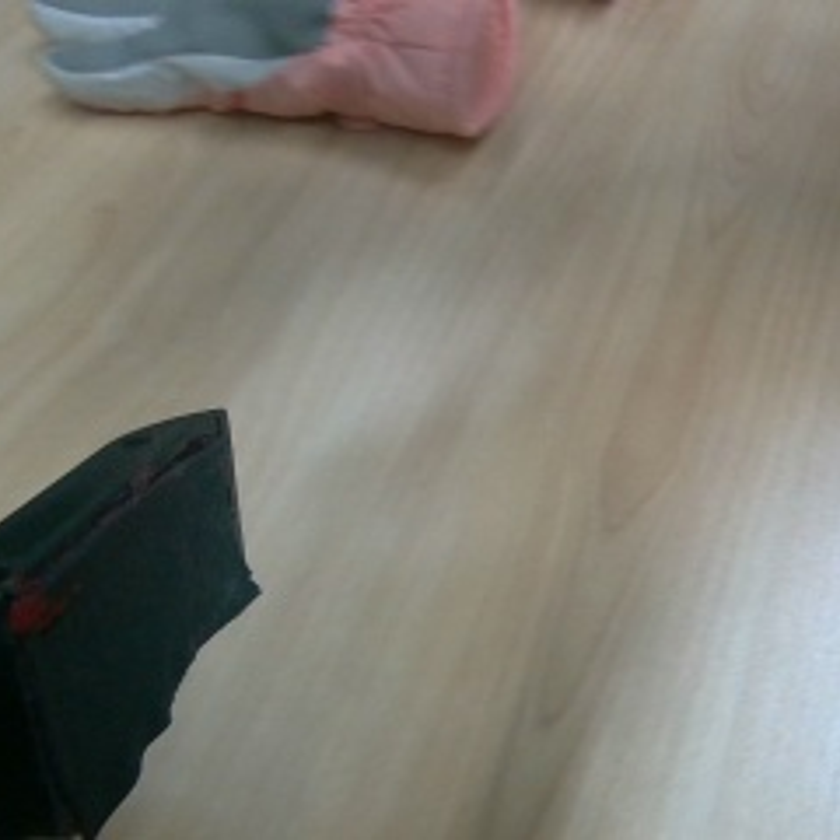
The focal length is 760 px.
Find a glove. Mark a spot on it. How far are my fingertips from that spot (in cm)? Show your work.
Where the fingertips would meet: at (589, 471), depth ≈ 11.4 cm
Glove: at (397, 61), depth ≈ 28.4 cm
Ahead = object depth − fingertip depth = 28.4 − 11.4 = 17.0 cm
Right of the fingertips ≈ -5.8 cm
Down from the fingertips ≈ -14.2 cm
Total distance = √(ahead² + right² + down²) = √(17.0² + (-5.8)² + (-14.2)²) = 22.9 cm
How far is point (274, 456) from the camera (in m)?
0.240
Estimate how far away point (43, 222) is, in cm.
29.1
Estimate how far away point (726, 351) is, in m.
0.262
